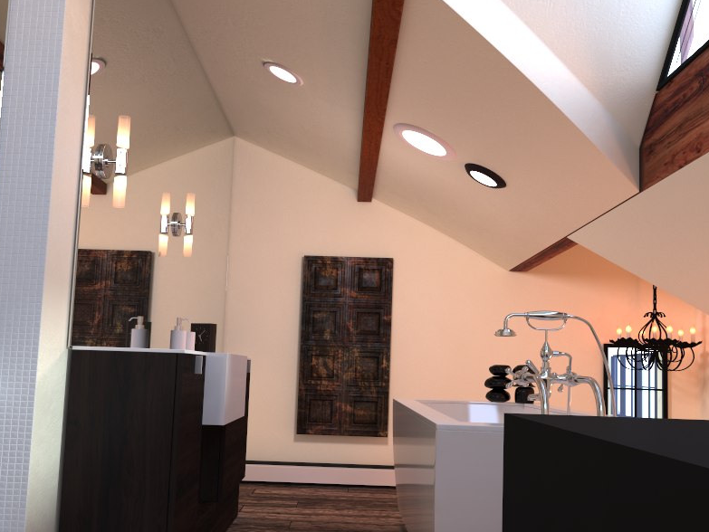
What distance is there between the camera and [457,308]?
581 centimetres

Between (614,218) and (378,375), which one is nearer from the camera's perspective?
(614,218)

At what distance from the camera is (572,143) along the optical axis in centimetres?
323

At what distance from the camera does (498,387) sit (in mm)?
4323

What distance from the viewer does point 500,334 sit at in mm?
2592

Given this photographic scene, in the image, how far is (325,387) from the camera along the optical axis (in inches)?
223

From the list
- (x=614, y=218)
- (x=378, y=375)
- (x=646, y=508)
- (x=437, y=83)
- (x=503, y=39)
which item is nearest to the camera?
(x=646, y=508)

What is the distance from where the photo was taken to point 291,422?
569cm

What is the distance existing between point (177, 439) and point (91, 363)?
373 mm

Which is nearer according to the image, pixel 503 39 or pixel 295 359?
pixel 503 39

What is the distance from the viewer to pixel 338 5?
10.2 ft

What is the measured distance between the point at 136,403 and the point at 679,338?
4.20 metres

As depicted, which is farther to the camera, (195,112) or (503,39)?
(195,112)

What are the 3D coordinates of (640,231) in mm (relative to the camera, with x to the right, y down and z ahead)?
(1231, -148, 3513)

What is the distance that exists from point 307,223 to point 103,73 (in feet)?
10.3

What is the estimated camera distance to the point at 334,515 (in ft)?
14.3

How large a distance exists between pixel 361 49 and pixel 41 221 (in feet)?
5.30

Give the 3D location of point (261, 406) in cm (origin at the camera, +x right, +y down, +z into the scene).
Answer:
(-67, 101, 570)

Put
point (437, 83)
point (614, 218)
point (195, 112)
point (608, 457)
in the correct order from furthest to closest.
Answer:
point (195, 112) → point (614, 218) → point (437, 83) → point (608, 457)

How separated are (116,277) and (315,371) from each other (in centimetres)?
281

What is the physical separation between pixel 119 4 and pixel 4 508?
1.84 meters

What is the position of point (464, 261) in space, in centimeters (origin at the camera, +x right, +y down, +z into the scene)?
(80, -3, 586)

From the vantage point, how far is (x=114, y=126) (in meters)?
2.96
